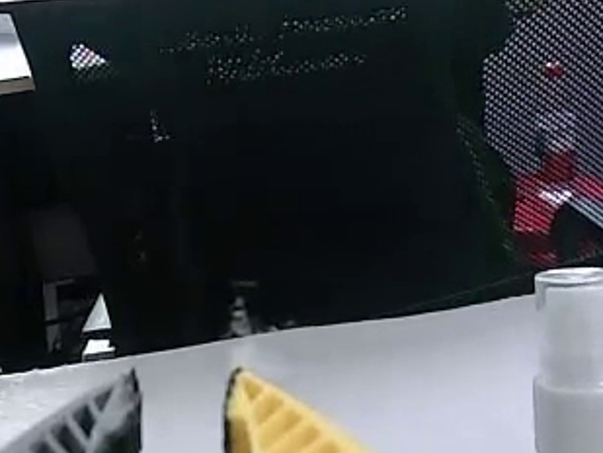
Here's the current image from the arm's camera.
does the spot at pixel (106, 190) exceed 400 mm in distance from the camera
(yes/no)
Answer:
Yes.
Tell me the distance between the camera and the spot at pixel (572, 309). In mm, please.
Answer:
Around 197 mm.
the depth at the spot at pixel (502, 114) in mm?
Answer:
Around 597 mm.
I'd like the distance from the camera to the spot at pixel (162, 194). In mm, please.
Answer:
Around 600 mm.
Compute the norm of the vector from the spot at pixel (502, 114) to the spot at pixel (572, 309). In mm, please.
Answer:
Around 417 mm.
